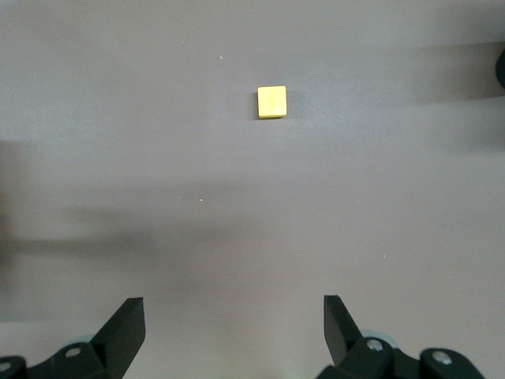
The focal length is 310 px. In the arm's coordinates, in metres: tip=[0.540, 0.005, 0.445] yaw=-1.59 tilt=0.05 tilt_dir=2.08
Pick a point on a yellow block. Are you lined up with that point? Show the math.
Yellow block: pixel (272, 106)
Where the gripper would land: (256, 188)
Offset right in the image ≈ 0.031 m
Offset up in the image ≈ 0.155 m
Image right, in the arm's axes = (cos(yaw), sin(yaw)) = (cos(-1.59), sin(-1.59)) = (-0.019, -1.000)
Image up, in the arm's axes = (-sin(yaw), cos(yaw)) = (1.000, -0.019)
Move = offset right · image right + offset up · image up = 0.031 · (-0.019, -1.000) + 0.155 · (1.000, -0.019) = (0.154, -0.034) m
Goal = tip + move = (0.540, 0.005) + (0.154, -0.034) = (0.694, -0.029) m
Distance to move = √(0.154² + (-0.034)²) = 0.158 m
Lined up (within 0.02 m)? 0.158 ≥ 0.02, so no
